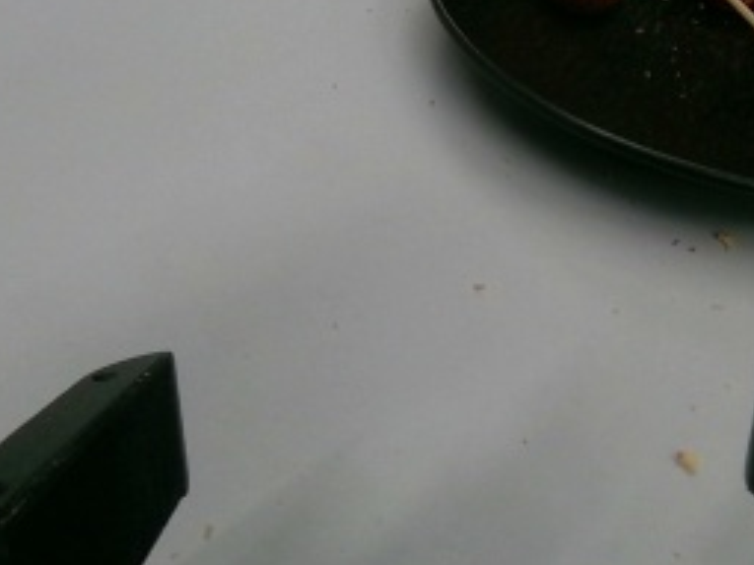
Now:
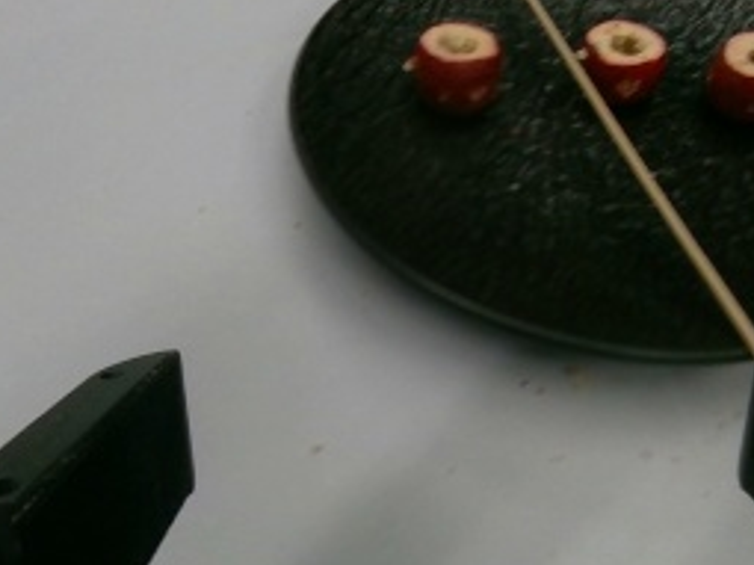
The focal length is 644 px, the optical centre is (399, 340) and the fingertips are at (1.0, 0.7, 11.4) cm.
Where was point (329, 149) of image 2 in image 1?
[471, 22]
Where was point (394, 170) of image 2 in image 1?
[532, 49]
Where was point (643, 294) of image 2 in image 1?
out of view
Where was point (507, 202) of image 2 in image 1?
[642, 86]
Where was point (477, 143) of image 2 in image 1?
[605, 38]
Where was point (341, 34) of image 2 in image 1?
out of view
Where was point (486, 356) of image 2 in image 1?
[634, 217]
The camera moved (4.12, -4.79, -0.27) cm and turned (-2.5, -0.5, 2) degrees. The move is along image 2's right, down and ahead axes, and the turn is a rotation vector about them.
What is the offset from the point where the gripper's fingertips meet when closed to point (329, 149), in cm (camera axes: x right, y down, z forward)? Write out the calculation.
In image 1: (471, 22)
Lens distortion: small
Corrected for the turn = (471, 22) rotated by (2.5, 0.5, -2) degrees = (467, -17)
Disparity in y = -17 - 149 = -166 px
Pixels from centre = -17 - 340 = -357 px
Depth = (focal length * move down - pixels from centre * move ahead) / disparity = (644 * (-4.79) - (-357) * (-0.27)) / (-166) = (-3084.76 - 96.39) / (-166) = -3181.15 / (-166) = 19.2 cm
Right of the camera = (x - centre x) * depth / focal length = (329 - 399) * 19.2 / 644 = -2.1 cm
Down from the camera = (y - centre y) * depth / focal length = (149 - 340) * 19.2 / 644 = -5.7 cm
From the fingertips = (right, down, depth) - fingertips = (-2.1, -5.7, 19.2) - (1.0, 0.7, 11.4) = (-3.1, -6.4, 7.8) cm
Between the fingers? no
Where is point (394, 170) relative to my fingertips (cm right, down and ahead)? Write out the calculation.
In image 1: (532, 49)
Lens distortion: small
Corrected for the turn = (532, 49) rotated by (2.5, 0.5, -2) degrees = (530, 9)
Disparity in y = 9 - 170 = -161 px
Pixels from centre = 9 - 340 = -331 px
Depth = (focal length * move down - pixels from centre * move ahead) / disparity = (644 * (-4.79) - (-331) * (-0.27)) / (-161) = (-3084.76 - 89.37) / (-161) = -3174.13 / (-161) = 19.7 cm
Right of the camera = (x - centre x) * depth / focal length = (394 - 399) * 19.7 / 644 = -0.2 cm
Down from the camera = (y - centre y) * depth / focal length = (170 - 340) * 19.7 / 644 = -5.2 cm
From the fingertips = (right, down, depth) - fingertips = (-0.2, -5.2, 19.7) - (1.0, 0.7, 11.4) = (-1.2, -5.9, 8.3) cm
Between the fingers? no
